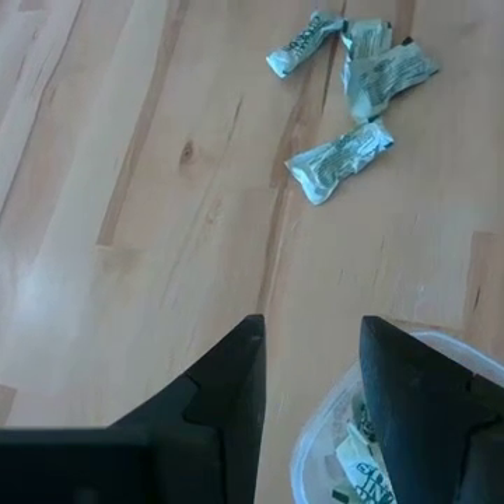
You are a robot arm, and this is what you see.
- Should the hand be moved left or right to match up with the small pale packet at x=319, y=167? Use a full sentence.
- Relative to the gripper, the small pale packet at x=319, y=167 is on the right.
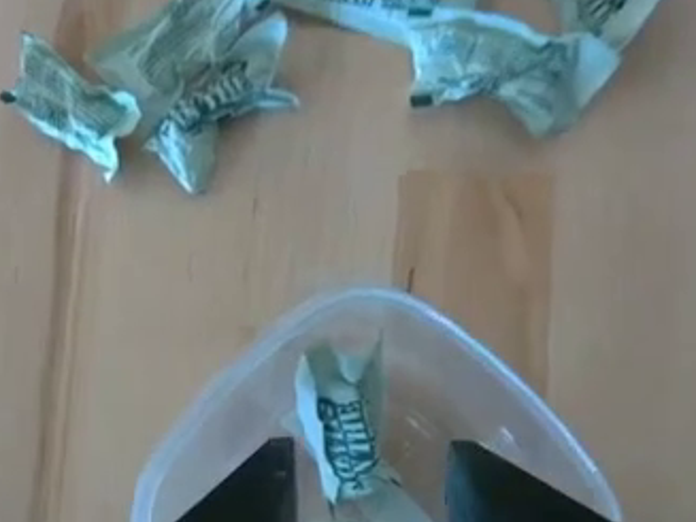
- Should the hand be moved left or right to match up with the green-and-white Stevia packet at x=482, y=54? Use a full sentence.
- Relative to the gripper, the green-and-white Stevia packet at x=482, y=54 is on the right.
